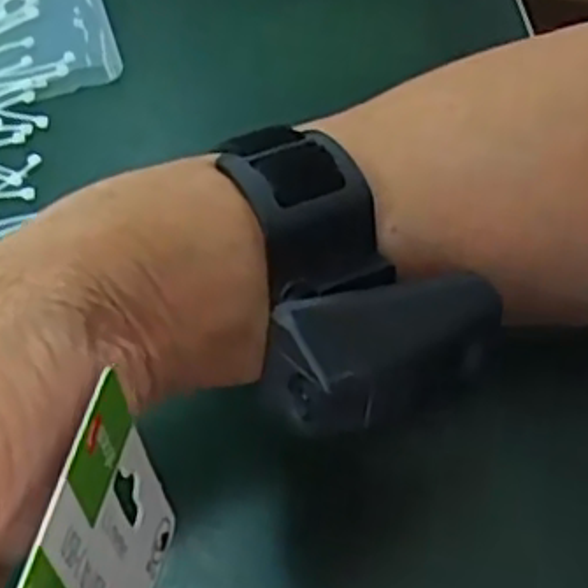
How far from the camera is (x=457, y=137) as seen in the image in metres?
0.30

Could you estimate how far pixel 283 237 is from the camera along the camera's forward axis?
26.8cm

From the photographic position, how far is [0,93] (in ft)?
1.31

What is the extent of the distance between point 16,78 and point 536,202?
0.23 m

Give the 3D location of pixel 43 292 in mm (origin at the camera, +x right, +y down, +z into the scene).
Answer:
(-59, 0, 231)

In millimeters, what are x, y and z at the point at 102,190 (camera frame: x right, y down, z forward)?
(-50, -27, 254)

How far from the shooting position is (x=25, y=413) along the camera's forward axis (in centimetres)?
21.3

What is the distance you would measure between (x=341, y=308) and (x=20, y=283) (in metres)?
0.08

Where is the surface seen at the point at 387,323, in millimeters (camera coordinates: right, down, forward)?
(23, 7, 260)

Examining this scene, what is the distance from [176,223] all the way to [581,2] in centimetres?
92.3

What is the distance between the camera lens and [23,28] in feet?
1.37

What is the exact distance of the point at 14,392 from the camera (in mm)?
214

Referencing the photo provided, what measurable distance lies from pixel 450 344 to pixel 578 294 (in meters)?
0.08

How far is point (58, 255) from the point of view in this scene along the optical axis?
0.24m

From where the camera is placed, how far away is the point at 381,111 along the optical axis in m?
0.30

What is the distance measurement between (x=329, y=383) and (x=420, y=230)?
0.07 meters

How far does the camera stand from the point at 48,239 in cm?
24.2
